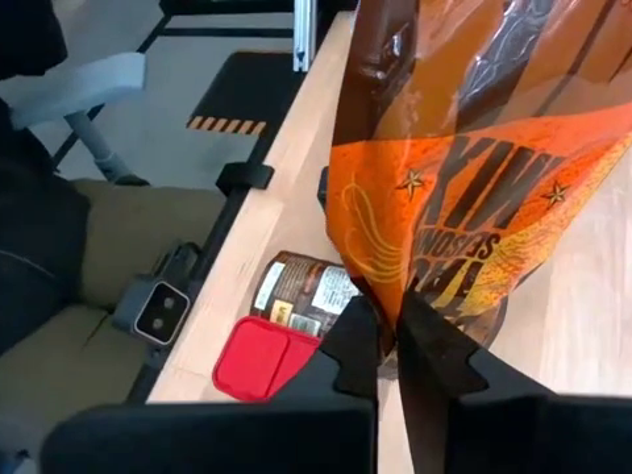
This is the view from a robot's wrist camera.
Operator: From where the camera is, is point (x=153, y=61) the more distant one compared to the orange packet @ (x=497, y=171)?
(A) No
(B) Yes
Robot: (B) Yes
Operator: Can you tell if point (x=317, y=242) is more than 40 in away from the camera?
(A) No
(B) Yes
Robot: (A) No
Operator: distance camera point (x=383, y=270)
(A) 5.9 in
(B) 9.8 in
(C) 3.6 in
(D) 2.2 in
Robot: (C) 3.6 in
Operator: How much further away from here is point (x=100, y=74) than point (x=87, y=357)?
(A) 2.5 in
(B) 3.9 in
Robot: (B) 3.9 in
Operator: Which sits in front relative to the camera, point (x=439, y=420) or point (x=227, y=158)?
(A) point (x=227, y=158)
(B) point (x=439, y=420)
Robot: (B) point (x=439, y=420)
